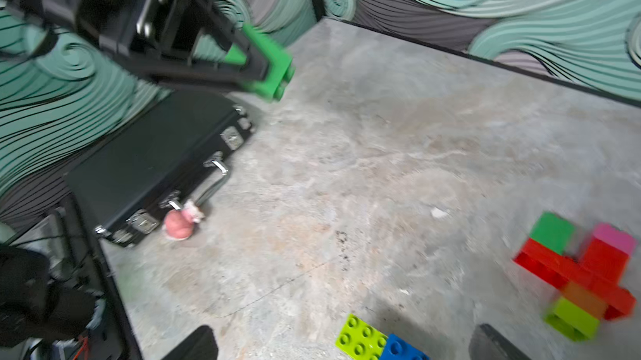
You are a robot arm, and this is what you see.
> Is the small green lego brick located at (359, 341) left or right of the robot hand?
Right
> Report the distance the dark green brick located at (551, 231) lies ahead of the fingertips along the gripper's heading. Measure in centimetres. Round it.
19 centimetres
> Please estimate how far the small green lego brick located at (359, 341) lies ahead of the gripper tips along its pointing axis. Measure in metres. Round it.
0.10 metres
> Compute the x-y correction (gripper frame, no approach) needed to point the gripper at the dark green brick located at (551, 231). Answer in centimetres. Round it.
24 centimetres to the right, 8 centimetres down
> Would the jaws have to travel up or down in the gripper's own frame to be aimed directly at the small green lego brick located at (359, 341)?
Down
